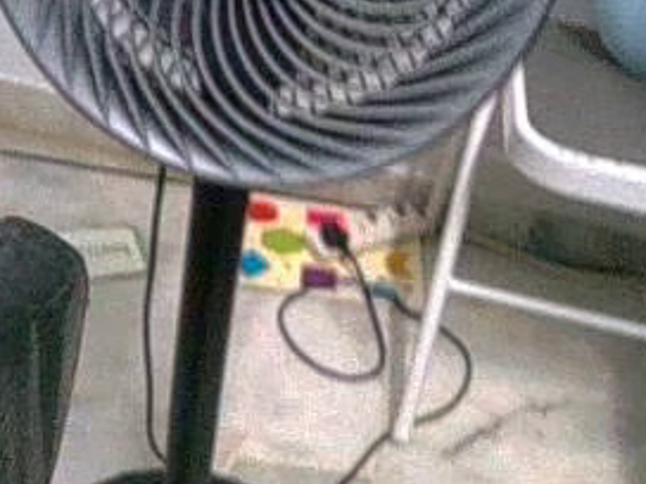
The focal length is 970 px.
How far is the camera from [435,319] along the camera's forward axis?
1.053 meters

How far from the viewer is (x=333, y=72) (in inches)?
17.79

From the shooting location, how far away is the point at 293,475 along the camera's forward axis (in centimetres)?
101.0

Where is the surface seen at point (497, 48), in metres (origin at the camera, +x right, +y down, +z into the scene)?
(0.078, -0.087, 0.435)

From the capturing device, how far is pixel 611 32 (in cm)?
103.3

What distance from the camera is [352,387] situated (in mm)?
1122

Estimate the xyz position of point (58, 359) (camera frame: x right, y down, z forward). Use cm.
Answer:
(-2.5, 1.1, 9.1)

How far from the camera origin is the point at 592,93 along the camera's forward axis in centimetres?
97.0

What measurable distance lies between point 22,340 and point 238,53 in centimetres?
38.3

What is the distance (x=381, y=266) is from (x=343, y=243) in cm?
6.1

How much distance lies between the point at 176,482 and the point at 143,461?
9.53 inches

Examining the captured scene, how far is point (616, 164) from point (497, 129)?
195mm

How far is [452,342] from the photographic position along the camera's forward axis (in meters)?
1.213

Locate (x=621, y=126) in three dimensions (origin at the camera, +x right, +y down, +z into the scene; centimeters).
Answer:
(28.2, -10.9, 92.1)

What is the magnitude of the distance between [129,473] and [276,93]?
60.6 cm

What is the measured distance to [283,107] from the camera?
46.3 centimetres

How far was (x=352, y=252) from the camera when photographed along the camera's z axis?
4.285 ft

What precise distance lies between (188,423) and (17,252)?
2.180 feet
